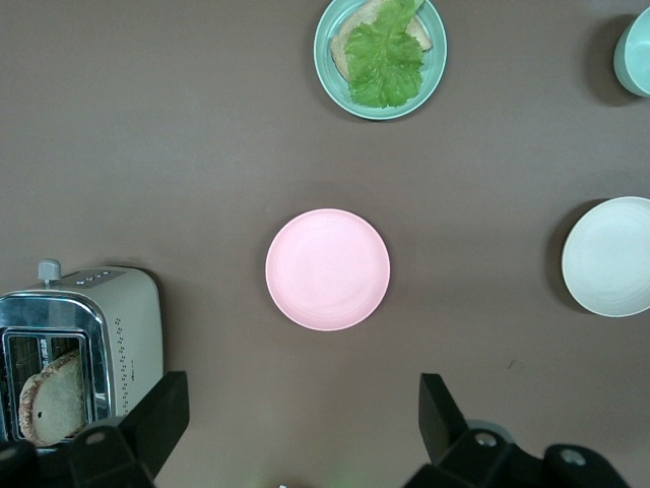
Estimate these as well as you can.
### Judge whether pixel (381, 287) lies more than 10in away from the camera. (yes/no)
yes

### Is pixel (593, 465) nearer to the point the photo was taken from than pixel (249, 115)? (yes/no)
yes

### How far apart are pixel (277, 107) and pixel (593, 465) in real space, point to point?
approximately 23.7in

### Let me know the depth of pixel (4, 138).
approximately 24.2in

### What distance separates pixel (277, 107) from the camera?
approximately 24.1in

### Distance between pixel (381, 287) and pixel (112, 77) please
approximately 21.0in

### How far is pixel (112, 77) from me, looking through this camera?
approximately 23.7in

